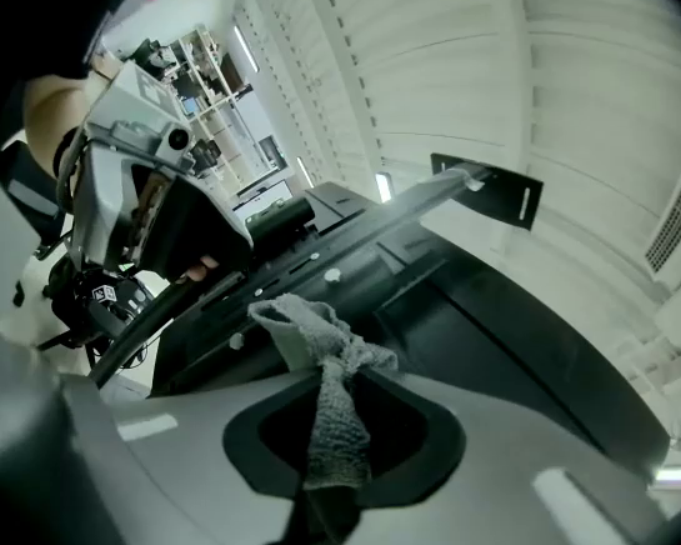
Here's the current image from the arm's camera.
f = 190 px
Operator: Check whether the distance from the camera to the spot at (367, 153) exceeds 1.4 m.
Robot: Yes
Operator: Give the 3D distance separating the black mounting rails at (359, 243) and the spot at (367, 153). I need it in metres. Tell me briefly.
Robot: 2.44 m
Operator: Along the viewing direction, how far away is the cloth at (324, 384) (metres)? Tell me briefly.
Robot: 0.09 m from the camera.
